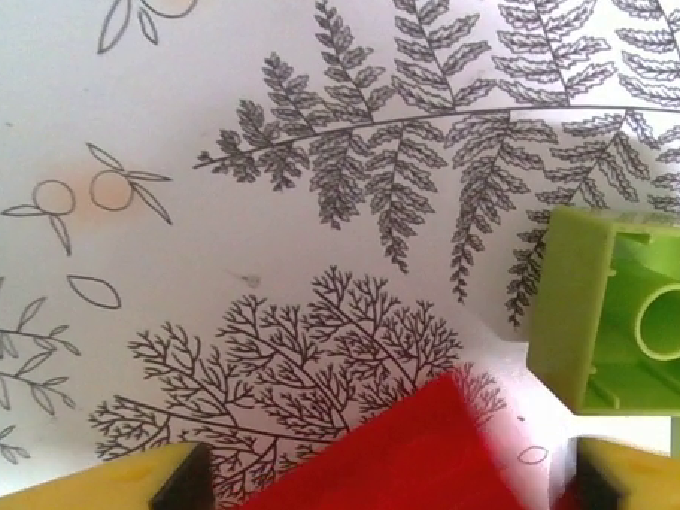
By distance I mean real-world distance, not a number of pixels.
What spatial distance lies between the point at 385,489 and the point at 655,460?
2.01 inches

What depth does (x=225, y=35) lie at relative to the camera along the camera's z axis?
94 millimetres

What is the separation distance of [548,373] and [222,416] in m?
0.060

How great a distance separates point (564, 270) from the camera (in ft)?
0.319

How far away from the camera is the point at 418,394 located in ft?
0.369

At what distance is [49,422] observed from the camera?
0.346 feet

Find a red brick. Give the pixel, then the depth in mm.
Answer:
(355, 479), 110 mm

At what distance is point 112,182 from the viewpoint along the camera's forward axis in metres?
0.097

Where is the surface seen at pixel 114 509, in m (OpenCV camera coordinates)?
(-0.027, 0.031, 0.071)

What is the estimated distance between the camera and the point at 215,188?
99mm

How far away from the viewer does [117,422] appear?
10.7 centimetres

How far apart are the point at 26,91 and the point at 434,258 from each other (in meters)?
0.073

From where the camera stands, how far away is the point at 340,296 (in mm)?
106

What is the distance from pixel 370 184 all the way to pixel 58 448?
0.073 metres

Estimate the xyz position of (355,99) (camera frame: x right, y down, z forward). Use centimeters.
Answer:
(0.3, -2.6, 9.9)

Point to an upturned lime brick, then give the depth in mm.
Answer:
(652, 328), 98 mm
